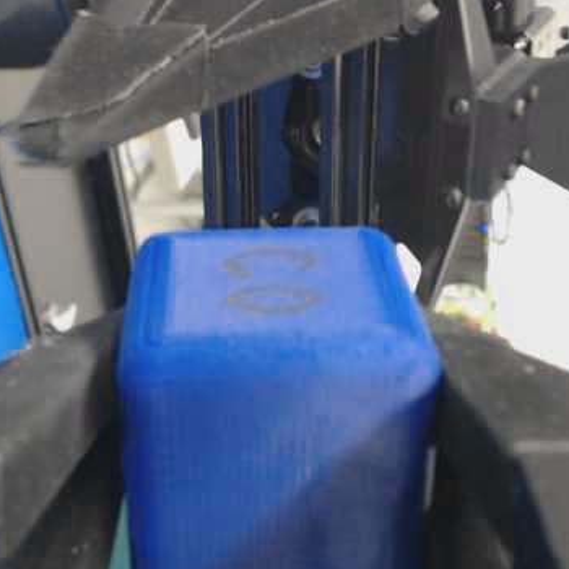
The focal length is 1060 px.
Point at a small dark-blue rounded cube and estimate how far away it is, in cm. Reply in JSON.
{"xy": [278, 436], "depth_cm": 11.4}
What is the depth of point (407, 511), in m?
0.119
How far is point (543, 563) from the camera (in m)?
0.086
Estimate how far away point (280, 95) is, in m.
0.247
